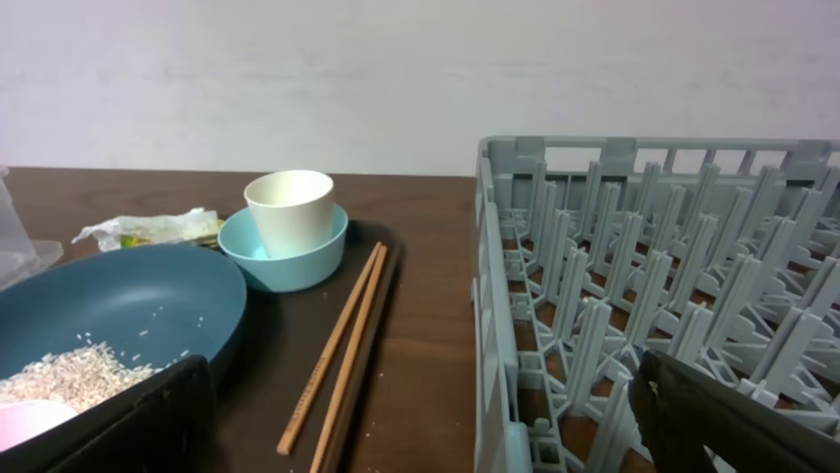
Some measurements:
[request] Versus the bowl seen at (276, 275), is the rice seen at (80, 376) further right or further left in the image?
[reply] Left.
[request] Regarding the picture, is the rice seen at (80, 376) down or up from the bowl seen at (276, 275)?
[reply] Down.
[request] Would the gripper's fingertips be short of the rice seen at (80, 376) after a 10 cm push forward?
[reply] Yep.
